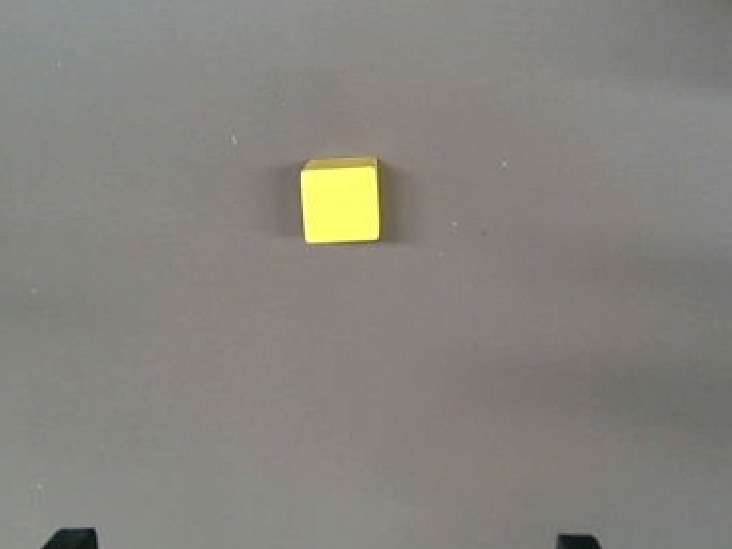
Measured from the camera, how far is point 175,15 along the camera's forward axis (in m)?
0.528

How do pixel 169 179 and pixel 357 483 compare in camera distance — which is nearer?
pixel 169 179

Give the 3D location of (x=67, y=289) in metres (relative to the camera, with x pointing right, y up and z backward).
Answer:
(-0.225, -0.011, -0.590)

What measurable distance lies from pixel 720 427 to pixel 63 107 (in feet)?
1.788

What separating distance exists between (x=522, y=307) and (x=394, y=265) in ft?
0.330

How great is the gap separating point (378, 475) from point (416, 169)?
24.8 cm

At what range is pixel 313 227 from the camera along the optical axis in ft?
1.709

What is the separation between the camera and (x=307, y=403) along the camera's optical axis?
1.992 feet

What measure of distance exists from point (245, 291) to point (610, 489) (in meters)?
0.328

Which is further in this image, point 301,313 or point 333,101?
point 301,313

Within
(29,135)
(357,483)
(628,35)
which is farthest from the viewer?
(357,483)

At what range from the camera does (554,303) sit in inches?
22.51

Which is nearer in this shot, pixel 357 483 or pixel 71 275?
pixel 71 275

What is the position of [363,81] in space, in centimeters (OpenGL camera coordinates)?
(-0.1, 13.3, -53.4)

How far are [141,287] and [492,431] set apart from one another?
0.954ft

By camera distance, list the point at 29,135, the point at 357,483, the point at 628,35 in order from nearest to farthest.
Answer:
the point at 628,35 < the point at 29,135 < the point at 357,483

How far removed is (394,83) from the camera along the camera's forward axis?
20.98 inches

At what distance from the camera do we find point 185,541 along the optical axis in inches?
25.62

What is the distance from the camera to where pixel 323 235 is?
1.712ft

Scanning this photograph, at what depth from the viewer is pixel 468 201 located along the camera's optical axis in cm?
55.4

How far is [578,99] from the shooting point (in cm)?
52.8

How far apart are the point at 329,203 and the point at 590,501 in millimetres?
325

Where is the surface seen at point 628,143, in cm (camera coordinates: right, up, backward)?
(18.3, 9.2, -53.5)
